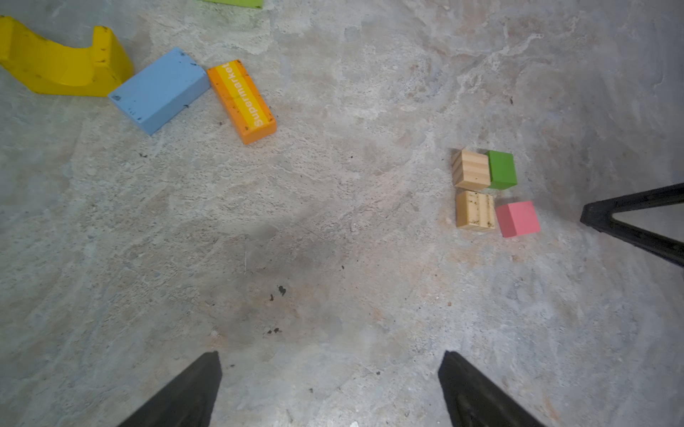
Q1. Imagine a barrier running down the left edge of the frame. Which would be nearer to it sideways, the orange block at (243, 101) or the yellow arch?
A) the yellow arch B) the orange block
A1. A)

Q2. Suppose the image is cut in two down the middle and only the right piece is saved. Is the yellow arch in the saved piece?
A) yes B) no
A2. B)

Q3. From the camera's view, which way would the orange block at (243, 101) have to be slid to move it away from the gripper, right or left?
A) left B) right
A3. A)

Q4. Seen from the wrist camera, if a straight sideways move brings the gripper against the blue block at (159, 90), which side of the blue block at (159, 90), right or left, stays untouched?
A) right B) left
A4. B)

Q5. Should someone push the blue block at (159, 90) leftward, as the camera sees it, to bring it within the gripper's reach?
A) yes B) no
A5. B)

